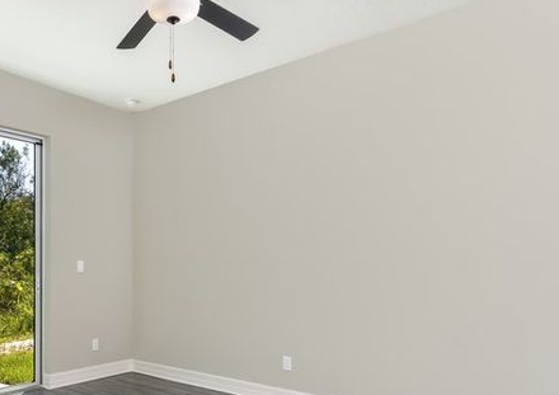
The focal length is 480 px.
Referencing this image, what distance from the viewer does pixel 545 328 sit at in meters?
3.26

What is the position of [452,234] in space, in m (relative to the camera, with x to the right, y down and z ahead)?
(1.13, 0.28, 3.60)

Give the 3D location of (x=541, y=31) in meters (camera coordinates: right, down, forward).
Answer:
(1.52, -0.97, 3.51)

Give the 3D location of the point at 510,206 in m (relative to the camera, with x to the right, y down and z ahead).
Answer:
(1.40, 0.09, 3.46)

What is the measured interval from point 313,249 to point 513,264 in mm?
1370

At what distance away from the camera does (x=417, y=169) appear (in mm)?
3780

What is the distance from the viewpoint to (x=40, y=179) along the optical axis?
440 centimetres

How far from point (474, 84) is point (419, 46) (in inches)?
19.1

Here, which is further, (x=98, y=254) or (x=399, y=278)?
(x=98, y=254)

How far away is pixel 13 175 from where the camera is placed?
4185 mm

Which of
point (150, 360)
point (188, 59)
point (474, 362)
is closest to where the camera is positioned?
point (474, 362)

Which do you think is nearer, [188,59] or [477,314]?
[477,314]

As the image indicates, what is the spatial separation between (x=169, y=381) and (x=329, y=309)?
73.2 inches

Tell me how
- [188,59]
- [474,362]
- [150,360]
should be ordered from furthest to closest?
[150,360] > [188,59] > [474,362]

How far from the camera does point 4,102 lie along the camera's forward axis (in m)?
4.05

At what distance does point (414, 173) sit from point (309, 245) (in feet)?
3.12

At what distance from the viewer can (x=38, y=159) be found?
4.43 metres

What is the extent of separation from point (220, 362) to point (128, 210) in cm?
199

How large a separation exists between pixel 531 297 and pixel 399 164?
1218 mm

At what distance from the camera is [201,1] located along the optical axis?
269cm

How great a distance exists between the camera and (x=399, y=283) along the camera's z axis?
3718 mm

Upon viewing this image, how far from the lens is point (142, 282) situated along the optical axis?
198 inches
